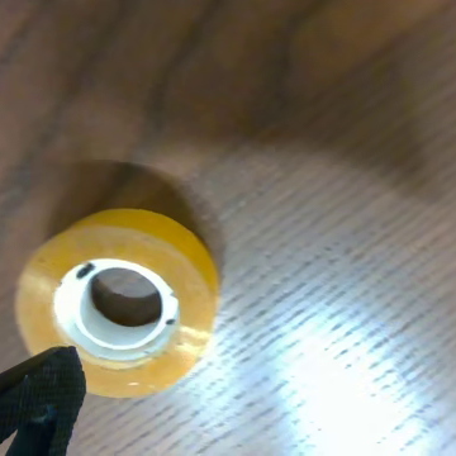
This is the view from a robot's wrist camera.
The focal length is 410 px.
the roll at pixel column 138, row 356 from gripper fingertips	51 mm
